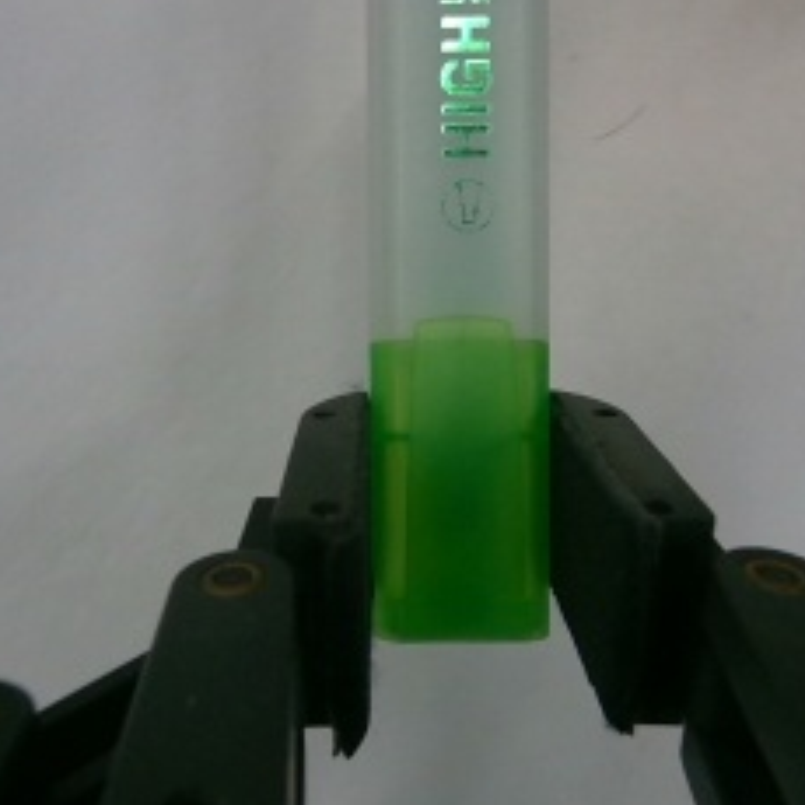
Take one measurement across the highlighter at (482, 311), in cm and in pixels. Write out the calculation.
Actual span ≈ 1.9 cm
Edge pixels: (372, 311), (544, 311)
Span in the image = 544 - 372 = 172 px
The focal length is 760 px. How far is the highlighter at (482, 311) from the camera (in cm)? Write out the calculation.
Depth = focal length · actual span / span in the image = 760 · 1.9 / 172 = 8.4 cm
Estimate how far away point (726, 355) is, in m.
0.163
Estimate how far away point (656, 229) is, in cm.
16.2
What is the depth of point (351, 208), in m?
0.153
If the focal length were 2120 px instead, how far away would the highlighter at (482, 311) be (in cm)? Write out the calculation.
Depth = focal length · actual span / span in the image = 2120 · 1.9 / 172 = 23.4 cm
